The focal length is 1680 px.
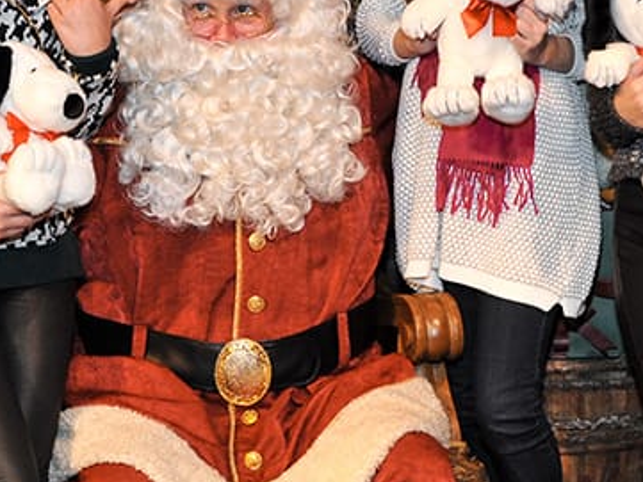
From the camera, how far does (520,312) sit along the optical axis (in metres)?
2.95

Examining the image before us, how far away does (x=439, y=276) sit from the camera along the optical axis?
302 centimetres

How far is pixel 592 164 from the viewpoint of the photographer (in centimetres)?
300

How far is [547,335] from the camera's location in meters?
3.01

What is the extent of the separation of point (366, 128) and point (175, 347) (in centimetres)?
54

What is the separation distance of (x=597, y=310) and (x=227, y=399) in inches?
39.8

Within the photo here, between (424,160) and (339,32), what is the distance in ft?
0.92

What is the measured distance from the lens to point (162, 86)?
2.93m

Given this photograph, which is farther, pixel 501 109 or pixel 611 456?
pixel 611 456

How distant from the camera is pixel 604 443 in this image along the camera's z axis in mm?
3315

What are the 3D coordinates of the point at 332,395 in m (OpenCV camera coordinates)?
(0.02, 0.27, 2.92)

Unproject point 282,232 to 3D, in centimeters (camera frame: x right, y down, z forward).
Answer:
(-7, -2, 296)

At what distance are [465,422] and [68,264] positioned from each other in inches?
34.1

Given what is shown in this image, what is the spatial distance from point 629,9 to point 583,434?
3.37 ft

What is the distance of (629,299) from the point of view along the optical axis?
2.73 m

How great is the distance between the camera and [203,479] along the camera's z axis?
109 inches

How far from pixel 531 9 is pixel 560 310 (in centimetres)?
58

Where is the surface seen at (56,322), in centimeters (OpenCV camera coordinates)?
(-42, 13, 263)

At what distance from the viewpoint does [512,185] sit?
9.52ft
